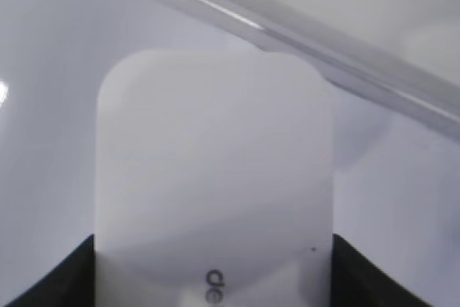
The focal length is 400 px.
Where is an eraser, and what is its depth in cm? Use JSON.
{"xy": [214, 199], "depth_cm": 10.5}
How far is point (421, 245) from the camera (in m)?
0.248
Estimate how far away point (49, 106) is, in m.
0.256
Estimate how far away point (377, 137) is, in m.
0.244
